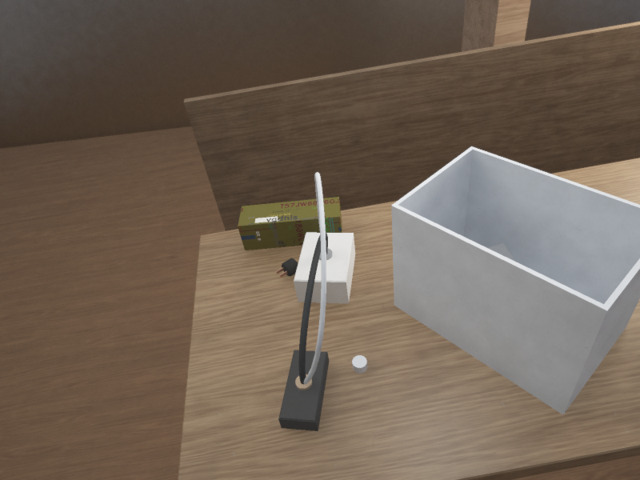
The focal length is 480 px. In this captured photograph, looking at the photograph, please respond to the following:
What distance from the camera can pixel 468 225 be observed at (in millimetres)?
874

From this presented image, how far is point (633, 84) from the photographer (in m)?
1.301

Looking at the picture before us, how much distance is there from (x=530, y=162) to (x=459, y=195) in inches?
29.19

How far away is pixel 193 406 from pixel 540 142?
118.6 centimetres

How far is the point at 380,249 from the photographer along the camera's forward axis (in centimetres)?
94.6

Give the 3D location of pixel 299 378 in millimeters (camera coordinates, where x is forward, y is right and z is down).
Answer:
(696, -30, 201)

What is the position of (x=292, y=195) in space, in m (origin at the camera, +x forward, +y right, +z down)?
(1.391, -0.080, -0.129)

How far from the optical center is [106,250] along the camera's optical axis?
8.383 feet

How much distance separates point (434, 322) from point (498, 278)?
7.45 inches

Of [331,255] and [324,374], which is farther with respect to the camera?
[331,255]

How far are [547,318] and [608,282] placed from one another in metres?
0.213

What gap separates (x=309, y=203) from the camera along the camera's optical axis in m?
0.975

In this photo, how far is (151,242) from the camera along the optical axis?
2566 mm

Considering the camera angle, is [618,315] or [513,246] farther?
[513,246]

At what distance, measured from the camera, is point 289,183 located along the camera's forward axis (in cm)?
136.2

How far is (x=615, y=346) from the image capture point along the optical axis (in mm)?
724

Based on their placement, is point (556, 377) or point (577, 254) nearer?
point (556, 377)
